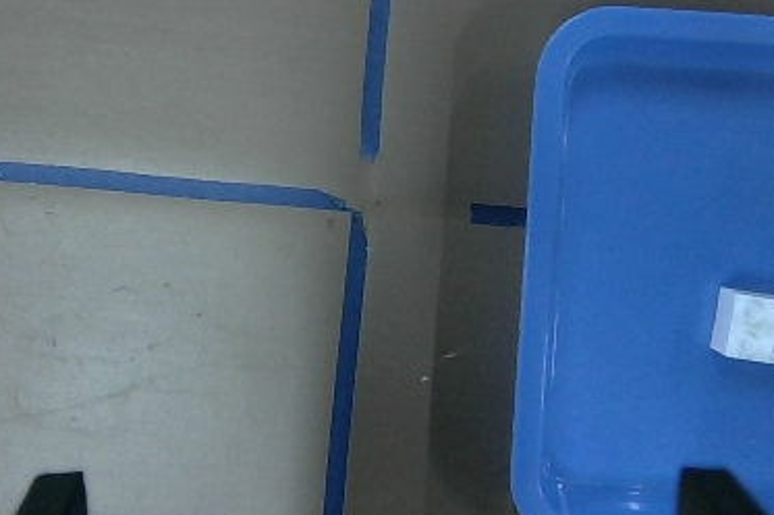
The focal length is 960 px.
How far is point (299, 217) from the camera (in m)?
0.498
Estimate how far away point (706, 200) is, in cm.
49.6
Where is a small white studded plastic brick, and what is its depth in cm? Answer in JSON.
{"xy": [756, 322], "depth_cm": 47.8}
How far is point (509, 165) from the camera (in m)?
0.498
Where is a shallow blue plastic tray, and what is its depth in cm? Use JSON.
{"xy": [760, 152], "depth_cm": 49.6}
